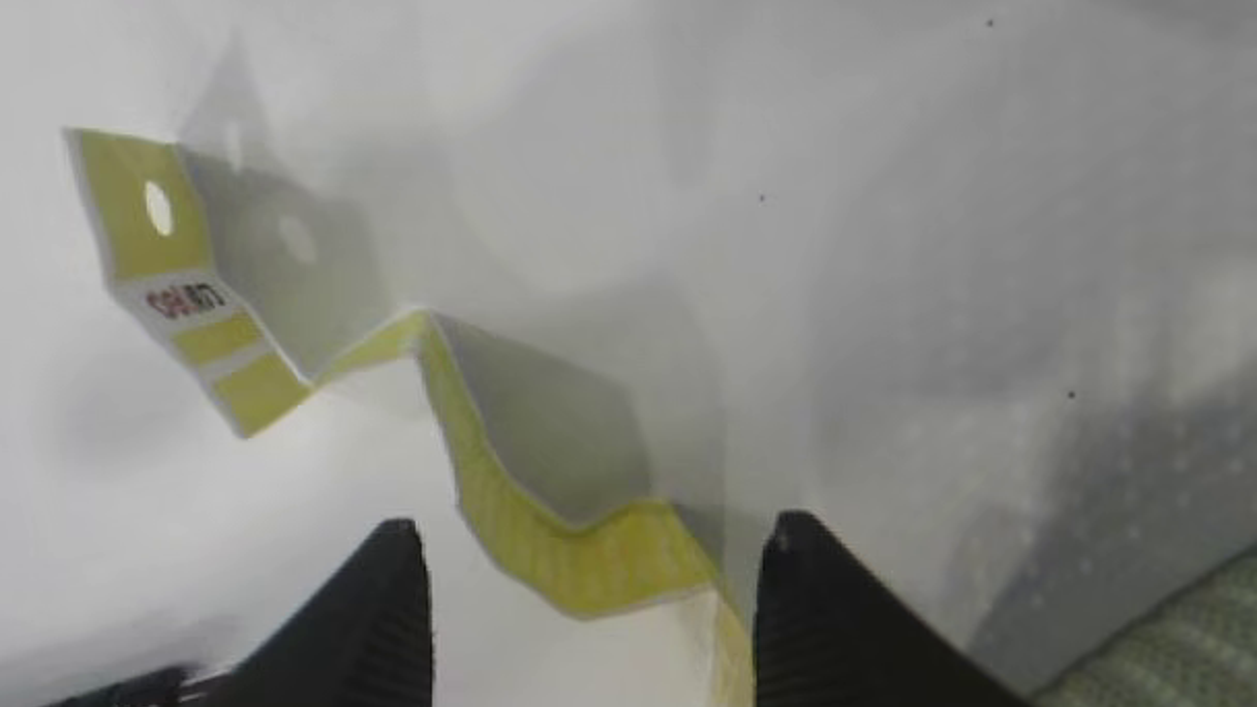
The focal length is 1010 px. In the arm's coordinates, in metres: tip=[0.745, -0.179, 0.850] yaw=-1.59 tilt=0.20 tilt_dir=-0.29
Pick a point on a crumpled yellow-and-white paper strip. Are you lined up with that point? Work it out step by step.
Crumpled yellow-and-white paper strip: at (579, 567)
Going straight down, the gripper lands at: (566, 412)
Gap right in the picture ≈ 0.000 m
Gap up in the picture ≈ -0.017 m
Picture right, in the arm's axes = (cos(yaw), sin(yaw)) = (cos(-1.59), sin(-1.59)) = (-0.019, -1.000)
Picture up, in the arm's axes = (-sin(yaw), cos(yaw)) = (1.000, -0.019)
Move = gap right × picture right + gap up × picture up = 0.000 × (-0.019, -1.000) + (-0.017) × (1.000, -0.019) = (-0.017, 0.000) m
Goal = tip + move = (0.745, -0.179) + (-0.017, 0.000) = (0.728, -0.179) m
Distance to move = √((-0.017)² + 0.000²) = 0.017 m
Lined up (within 0.02 m)? 0.017 < 0.02, so yes
